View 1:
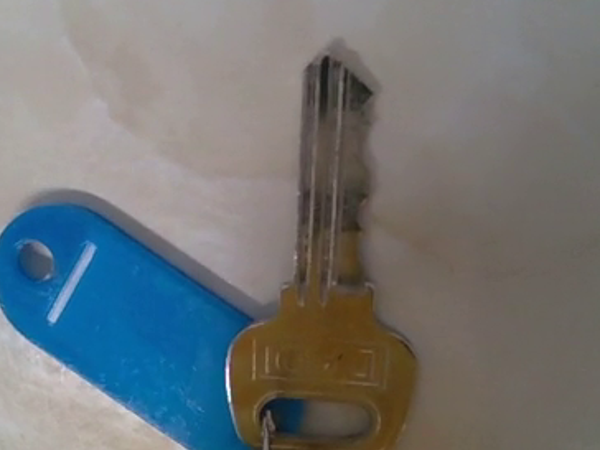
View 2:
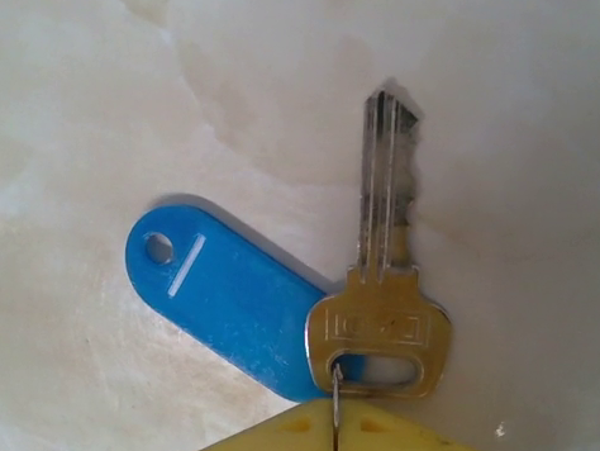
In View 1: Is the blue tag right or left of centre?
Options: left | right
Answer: left
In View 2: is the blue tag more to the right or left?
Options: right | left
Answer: left
